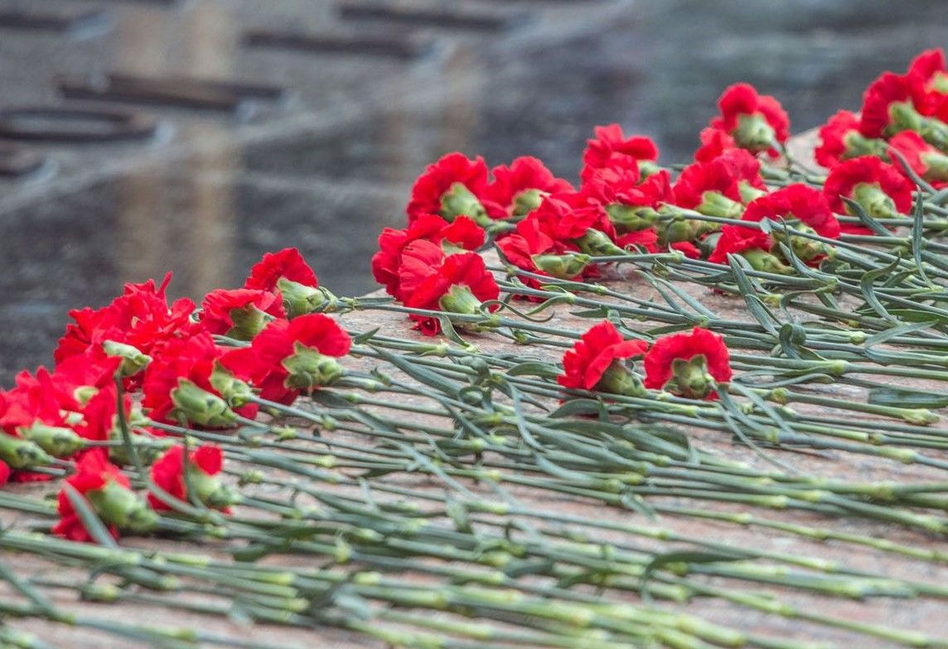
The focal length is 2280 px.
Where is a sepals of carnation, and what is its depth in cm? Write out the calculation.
Pixel: (122, 508)
Endpoints: (88, 491), (155, 526)
Apparent span = √((155 - 88)² + (526 - 491)²) = 76 px
Actual span ≈ 4.0 cm
Depth = focal length × actual span / apparent span = 2280 × 4.0 / 76 = 120.0 cm
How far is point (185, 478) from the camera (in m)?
1.21
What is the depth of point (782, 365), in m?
1.41
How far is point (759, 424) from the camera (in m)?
1.33
